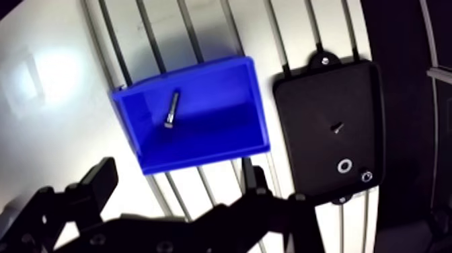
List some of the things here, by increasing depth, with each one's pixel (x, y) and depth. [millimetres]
1. small metal screw: [97, 239], 80 mm
2. silver metal bolt: [168, 124], 326 mm
3. black tray: [331, 115], 326 mm
4. silver metal bolt: [336, 128], 327 mm
5. blue plastic bin: [220, 116], 333 mm
6. silver metal bolt: [345, 165], 355 mm
7. small metal screw: [366, 177], 358 mm

